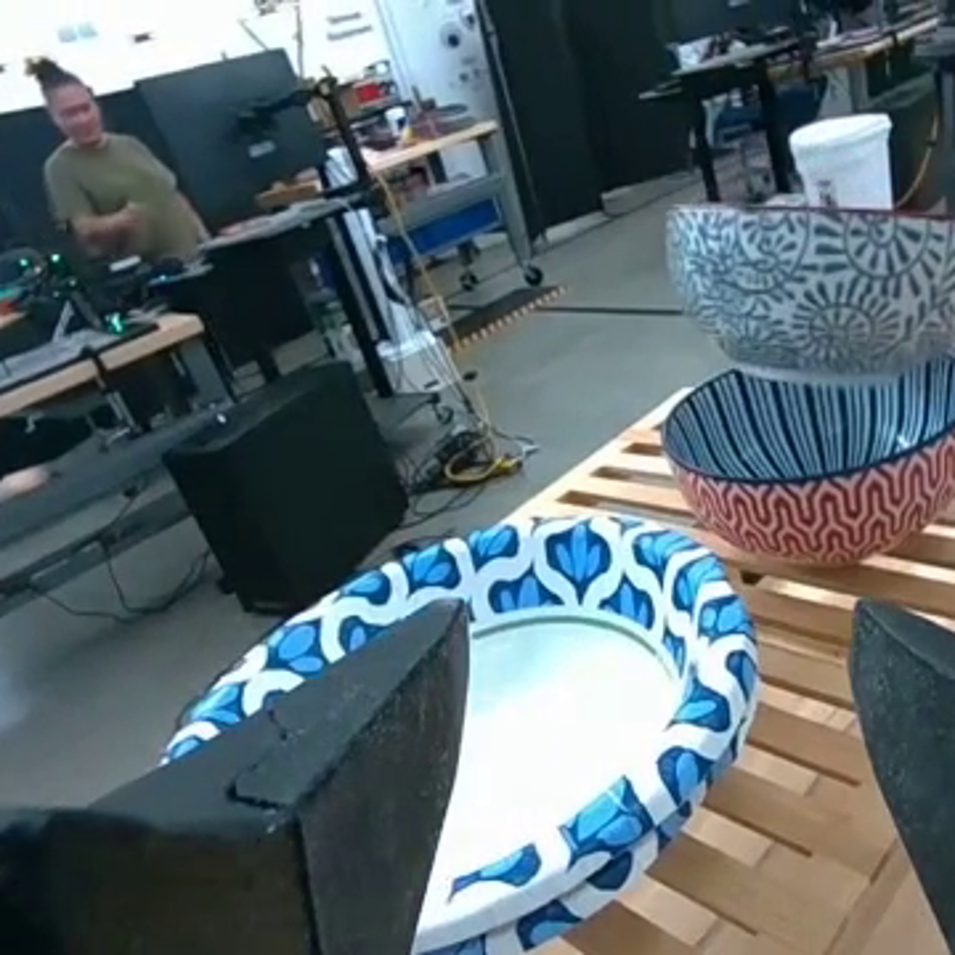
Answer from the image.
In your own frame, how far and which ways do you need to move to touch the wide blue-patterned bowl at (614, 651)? 0.0 centimetres left / 9.9 centimetres down / 16.3 centimetres forward
